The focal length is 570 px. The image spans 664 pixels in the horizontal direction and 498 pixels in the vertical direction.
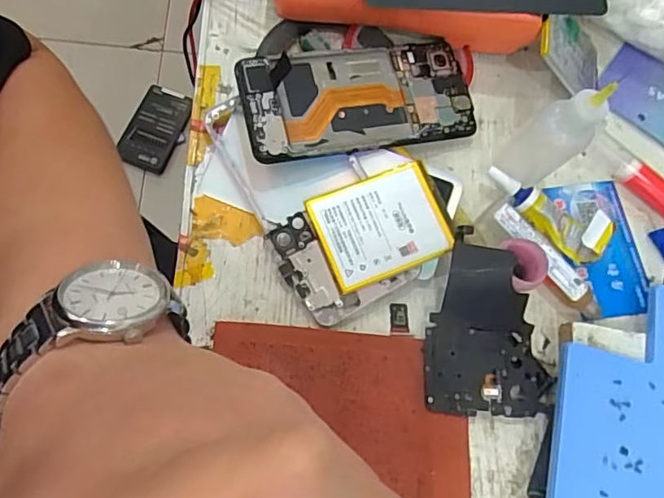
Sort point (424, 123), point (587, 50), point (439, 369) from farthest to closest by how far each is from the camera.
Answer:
point (587, 50), point (424, 123), point (439, 369)

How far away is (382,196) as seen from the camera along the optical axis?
0.350m

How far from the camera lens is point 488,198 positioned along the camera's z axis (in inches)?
15.39

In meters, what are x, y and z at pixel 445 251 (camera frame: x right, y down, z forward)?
(0.068, 0.001, 0.350)

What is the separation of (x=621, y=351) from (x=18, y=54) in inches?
15.20

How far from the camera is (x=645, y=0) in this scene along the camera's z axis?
393mm

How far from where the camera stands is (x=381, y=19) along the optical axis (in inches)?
14.85

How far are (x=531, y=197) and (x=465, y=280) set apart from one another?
76 millimetres

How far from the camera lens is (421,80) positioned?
383 millimetres

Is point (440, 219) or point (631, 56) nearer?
point (440, 219)

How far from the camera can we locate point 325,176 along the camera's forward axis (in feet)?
1.178

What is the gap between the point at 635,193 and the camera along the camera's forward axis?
40.0 cm

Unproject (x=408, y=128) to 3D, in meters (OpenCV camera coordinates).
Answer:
(0.049, -0.079, 0.371)

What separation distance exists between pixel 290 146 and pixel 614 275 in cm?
22.6

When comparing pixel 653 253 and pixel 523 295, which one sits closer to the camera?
pixel 523 295

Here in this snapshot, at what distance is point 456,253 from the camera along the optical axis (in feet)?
1.124

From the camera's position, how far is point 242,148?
0.357m

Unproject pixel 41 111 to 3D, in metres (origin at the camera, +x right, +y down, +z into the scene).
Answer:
(-0.155, -0.073, 0.288)

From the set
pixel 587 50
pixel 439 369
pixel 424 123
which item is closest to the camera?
pixel 439 369

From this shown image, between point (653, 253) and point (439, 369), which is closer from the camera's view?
point (439, 369)

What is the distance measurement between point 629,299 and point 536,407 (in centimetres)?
9.8

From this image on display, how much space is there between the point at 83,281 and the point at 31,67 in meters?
0.175

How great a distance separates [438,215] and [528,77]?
5.77 inches
